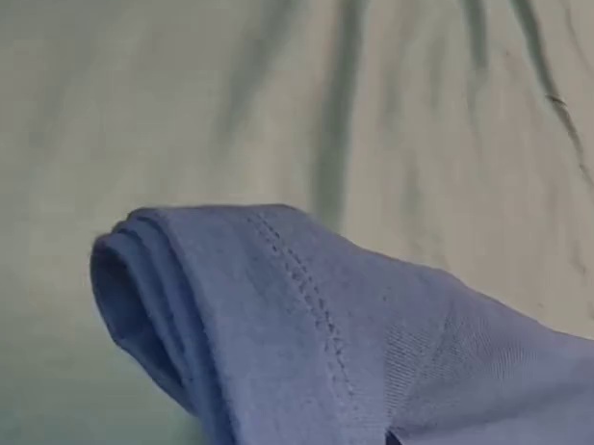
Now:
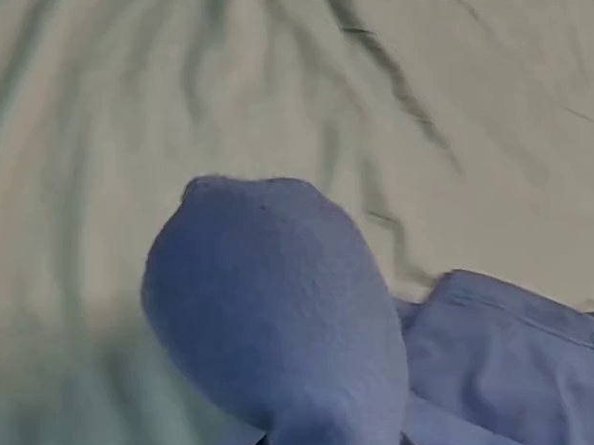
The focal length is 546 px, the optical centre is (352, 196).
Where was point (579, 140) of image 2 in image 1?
out of view
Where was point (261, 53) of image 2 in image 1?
[509, 106]
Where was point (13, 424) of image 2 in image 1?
out of view
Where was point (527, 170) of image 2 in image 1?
out of view
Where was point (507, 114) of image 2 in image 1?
out of view
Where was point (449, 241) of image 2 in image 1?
out of view
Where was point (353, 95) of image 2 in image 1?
[560, 159]
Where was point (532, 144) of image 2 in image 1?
out of view
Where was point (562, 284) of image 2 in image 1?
out of view
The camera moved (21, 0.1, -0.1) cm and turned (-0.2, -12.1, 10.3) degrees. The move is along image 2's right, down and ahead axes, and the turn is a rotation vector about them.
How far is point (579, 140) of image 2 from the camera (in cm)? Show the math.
Same point in image 1: out of view, so can't triangulate
Depth by eye ≈ 40.6 cm
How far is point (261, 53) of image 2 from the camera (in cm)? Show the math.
Same point in image 1: (509, 106)
Lens distortion: small
Corrected for the turn = (509, 106) rotated by (0.2, 12.1, -10.3) degrees = (622, 56)
Shift in x = 622 - 261 = 361 px
Pixels from centre = 622 - 352 = 270 px
Depth = (focal length × move right - pixels from centre × move ahead) / shift = (546 × 21 - 270 × (-0.1)) / 361 = (11466 - (-27)) / 361 = 11493 / 361 = 31.8 cm
